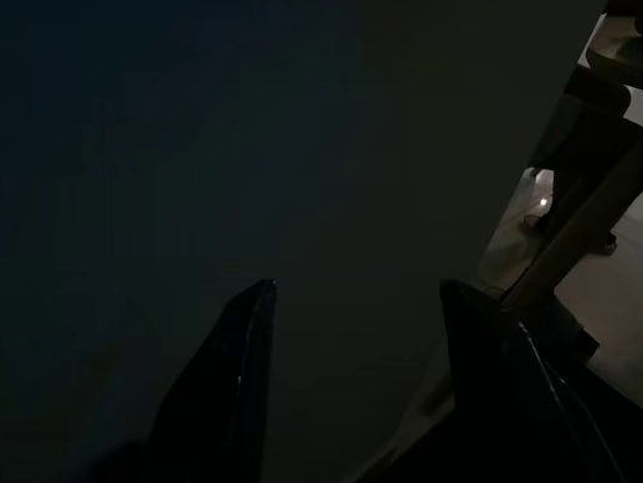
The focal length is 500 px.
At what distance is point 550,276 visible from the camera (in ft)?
2.782

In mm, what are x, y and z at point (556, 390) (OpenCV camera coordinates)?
(35, 22, 74)

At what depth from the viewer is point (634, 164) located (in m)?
0.705

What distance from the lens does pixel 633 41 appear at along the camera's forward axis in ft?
1.898

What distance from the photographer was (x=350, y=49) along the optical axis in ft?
0.802

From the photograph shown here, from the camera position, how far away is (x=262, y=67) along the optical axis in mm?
216

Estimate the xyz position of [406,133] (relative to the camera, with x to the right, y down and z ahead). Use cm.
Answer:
(5.5, -7.0, 32.4)

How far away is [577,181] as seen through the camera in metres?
0.952

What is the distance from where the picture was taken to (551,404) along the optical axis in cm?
7.2

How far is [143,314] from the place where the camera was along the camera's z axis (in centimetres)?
25.7

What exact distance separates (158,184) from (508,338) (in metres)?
0.173

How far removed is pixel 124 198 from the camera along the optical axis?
20.8 cm

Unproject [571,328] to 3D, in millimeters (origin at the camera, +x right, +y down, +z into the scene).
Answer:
(514, 179, 1018)
